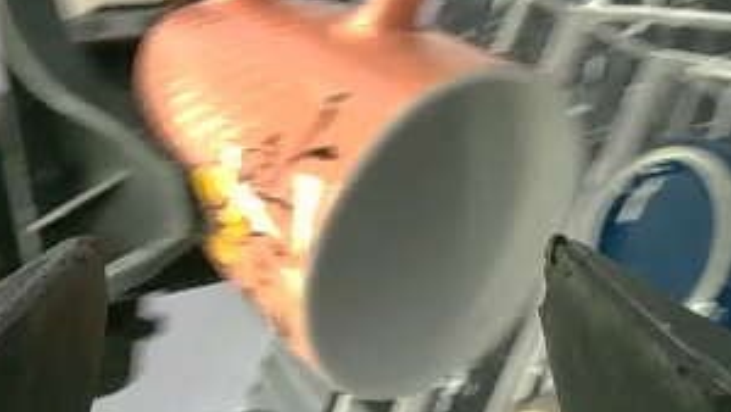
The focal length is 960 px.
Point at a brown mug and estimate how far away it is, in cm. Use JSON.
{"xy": [381, 169], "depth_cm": 18.6}
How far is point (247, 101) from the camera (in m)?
0.210
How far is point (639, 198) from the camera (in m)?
0.344
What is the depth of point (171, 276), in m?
0.286
